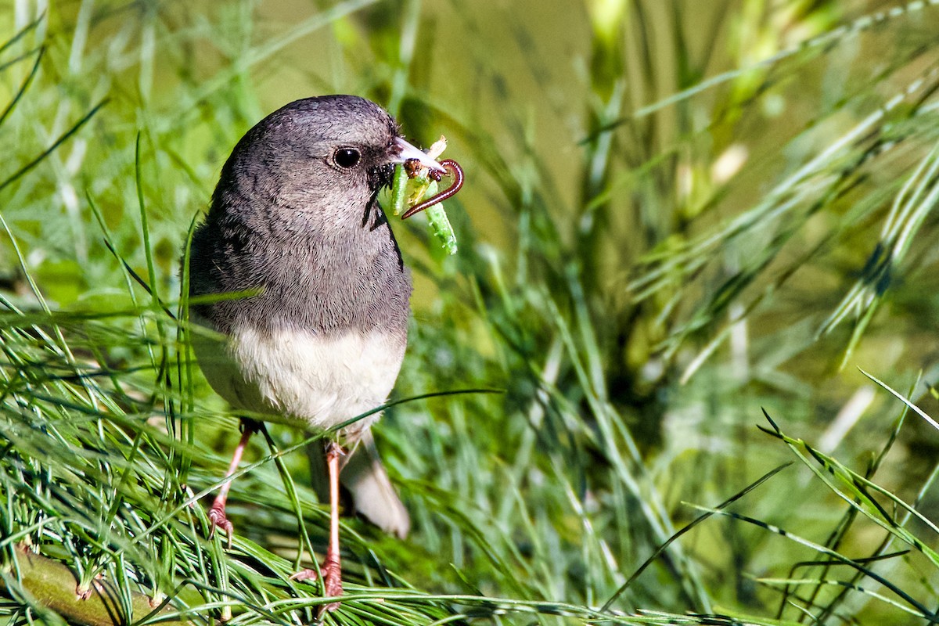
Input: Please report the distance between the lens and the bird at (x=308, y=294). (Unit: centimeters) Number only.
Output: 38.6
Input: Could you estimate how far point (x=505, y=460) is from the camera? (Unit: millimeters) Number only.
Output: 433
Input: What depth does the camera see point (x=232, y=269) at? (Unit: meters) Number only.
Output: 0.383
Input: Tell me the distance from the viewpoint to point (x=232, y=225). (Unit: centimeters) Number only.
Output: 39.0
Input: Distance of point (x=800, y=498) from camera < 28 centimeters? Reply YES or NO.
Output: NO
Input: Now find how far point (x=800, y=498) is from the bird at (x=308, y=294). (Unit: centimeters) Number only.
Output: 18.1
